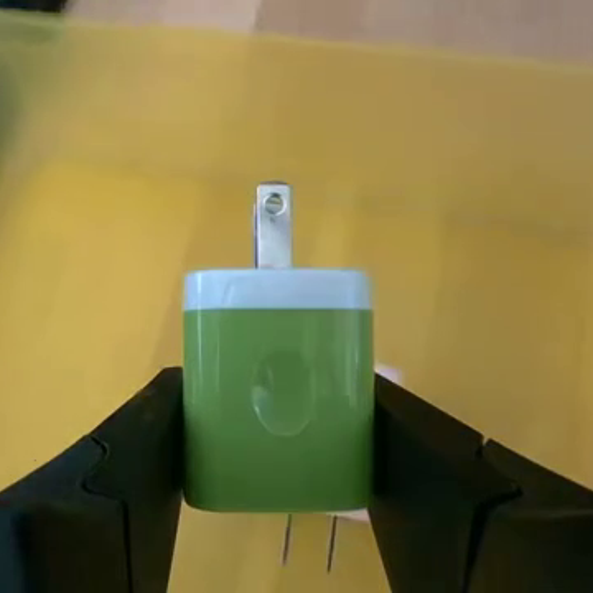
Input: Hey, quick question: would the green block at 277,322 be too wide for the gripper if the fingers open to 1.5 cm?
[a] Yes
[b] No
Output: [a]
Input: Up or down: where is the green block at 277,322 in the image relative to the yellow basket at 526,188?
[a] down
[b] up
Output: [a]
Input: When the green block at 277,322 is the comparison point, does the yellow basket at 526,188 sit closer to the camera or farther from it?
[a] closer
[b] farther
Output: [b]
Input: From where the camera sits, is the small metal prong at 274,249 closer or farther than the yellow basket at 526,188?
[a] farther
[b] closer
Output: [b]
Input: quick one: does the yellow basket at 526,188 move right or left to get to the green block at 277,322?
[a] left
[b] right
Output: [a]
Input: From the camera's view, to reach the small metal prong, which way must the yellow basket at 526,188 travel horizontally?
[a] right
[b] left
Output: [b]
